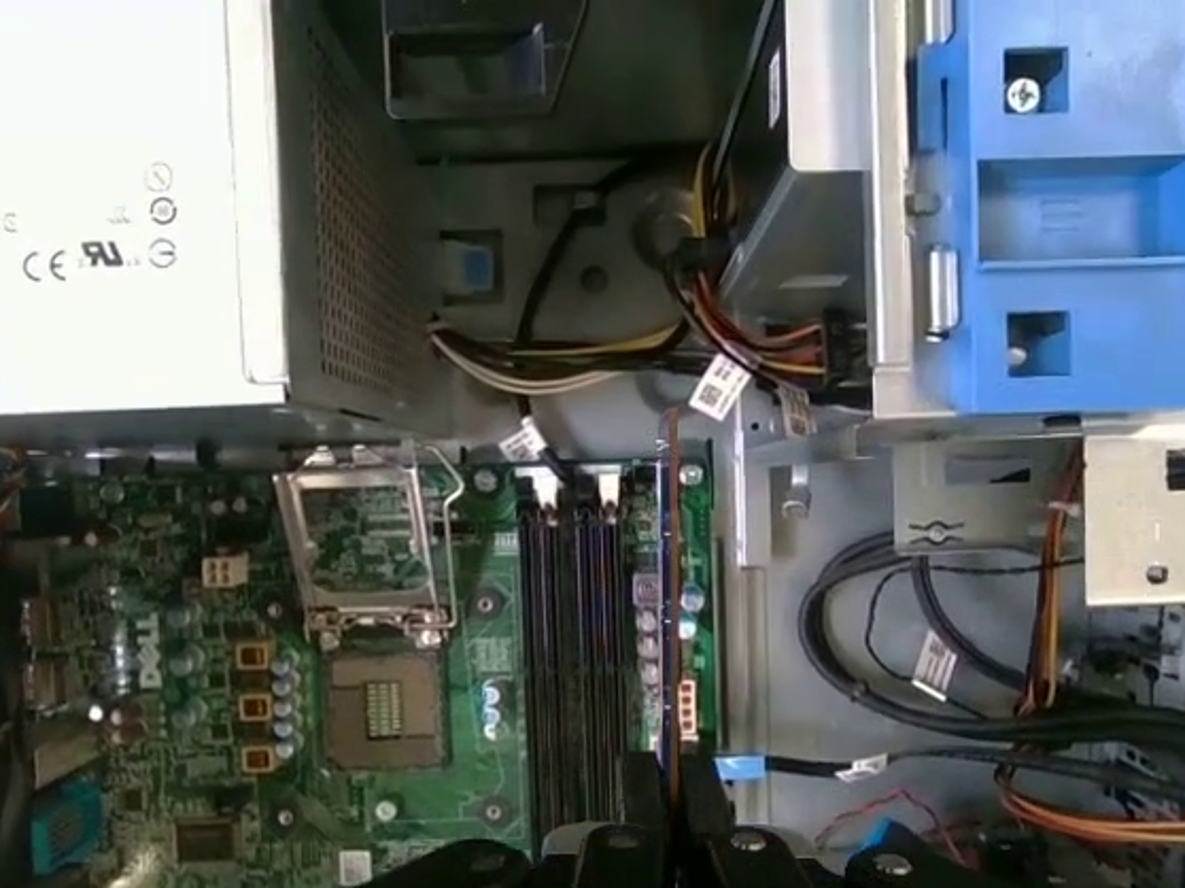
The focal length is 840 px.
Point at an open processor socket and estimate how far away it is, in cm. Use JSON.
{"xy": [387, 712], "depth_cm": 29.9}
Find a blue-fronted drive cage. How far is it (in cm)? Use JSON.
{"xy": [1056, 192], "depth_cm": 14.4}
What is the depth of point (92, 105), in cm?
14.9
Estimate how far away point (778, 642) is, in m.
0.312
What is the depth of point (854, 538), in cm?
30.9
